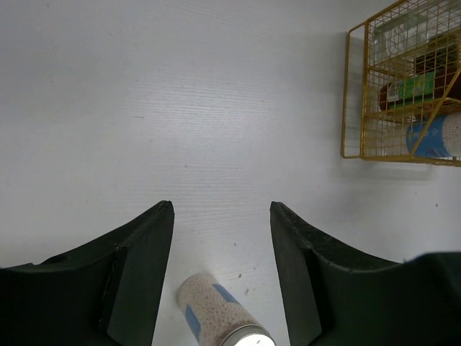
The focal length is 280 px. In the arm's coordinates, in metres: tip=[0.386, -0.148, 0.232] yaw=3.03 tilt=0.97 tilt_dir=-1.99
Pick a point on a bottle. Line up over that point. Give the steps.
Bottle: at (428, 86)
Going straight down, the gripper lands at: (156, 193)
Offset right in the image: about 0.337 m
Offset up in the image: about 0.139 m
Image right, in the arm's axes = (cos(yaw), sin(yaw)) = (cos(3.03), sin(3.03)) = (-0.994, 0.111)
Image up, in the arm's axes = (-sin(yaw), cos(yaw)) = (-0.111, -0.994)
Move = offset right * image right + offset up * image up = 0.337 * (-0.994, 0.111) + 0.139 * (-0.111, -0.994) = (-0.350, -0.101) m
Goal = tip + move = (0.386, -0.148) + (-0.350, -0.101) = (0.036, -0.249) m
Distance to move = sqrt((-0.350)^2 + (-0.101)^2) = 0.364 m
Lined up already (within 0.02 m)? 0.364 >= 0.02, so no
